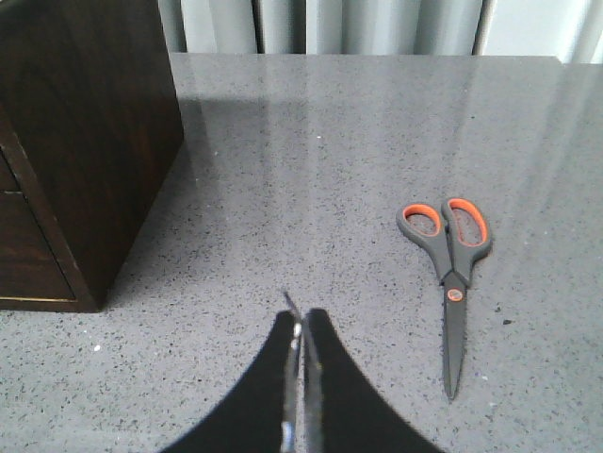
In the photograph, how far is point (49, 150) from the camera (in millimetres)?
272

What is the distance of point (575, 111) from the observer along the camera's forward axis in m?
0.557

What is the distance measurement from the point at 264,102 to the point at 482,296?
14.53 inches

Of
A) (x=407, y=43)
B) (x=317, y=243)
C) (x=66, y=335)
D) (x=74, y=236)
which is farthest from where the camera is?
(x=407, y=43)

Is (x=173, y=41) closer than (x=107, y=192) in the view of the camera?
No

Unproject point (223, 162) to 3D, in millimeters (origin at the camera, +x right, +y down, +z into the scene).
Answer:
(-86, -57, 490)

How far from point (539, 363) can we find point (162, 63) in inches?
15.94

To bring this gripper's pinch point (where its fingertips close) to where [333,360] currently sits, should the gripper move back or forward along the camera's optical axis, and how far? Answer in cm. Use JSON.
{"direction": "back", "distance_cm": 2.9}

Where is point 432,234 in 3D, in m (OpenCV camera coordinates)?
(0.111, 0.015, 0.399)

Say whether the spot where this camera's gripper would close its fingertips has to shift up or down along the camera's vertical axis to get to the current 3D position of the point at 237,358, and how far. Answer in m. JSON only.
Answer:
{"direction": "down", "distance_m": 0.064}

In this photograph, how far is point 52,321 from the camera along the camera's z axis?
33.8 centimetres

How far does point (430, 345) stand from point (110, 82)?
0.296m

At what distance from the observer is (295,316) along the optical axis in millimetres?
110

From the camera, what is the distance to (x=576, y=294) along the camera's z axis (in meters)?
0.350

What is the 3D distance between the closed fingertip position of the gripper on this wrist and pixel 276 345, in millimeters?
25

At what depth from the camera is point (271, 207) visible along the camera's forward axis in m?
0.434

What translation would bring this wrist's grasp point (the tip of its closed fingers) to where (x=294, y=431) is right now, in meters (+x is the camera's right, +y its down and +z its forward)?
(-0.003, 0.011, -0.025)

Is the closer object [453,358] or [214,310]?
[453,358]

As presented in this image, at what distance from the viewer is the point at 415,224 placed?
413 millimetres

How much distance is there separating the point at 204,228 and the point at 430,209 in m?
0.202

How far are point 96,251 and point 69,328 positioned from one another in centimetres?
5.8

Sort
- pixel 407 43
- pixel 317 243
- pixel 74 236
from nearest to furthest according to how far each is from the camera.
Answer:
pixel 74 236, pixel 317 243, pixel 407 43

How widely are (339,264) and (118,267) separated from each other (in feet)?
0.583

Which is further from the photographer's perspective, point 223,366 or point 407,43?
point 407,43

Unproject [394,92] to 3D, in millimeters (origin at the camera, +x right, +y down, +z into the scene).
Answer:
(117, -162, 605)

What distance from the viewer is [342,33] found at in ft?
2.352

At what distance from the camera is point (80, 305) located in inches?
13.29
